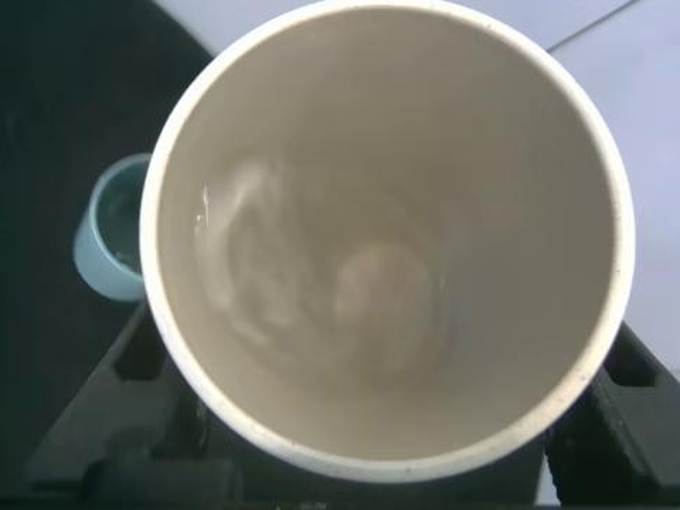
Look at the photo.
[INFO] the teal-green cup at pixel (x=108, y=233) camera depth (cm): 24
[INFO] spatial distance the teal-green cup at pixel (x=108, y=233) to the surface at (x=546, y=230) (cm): 22
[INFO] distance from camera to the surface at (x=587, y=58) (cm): 31
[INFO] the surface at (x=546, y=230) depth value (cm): 9
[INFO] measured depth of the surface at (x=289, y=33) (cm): 8
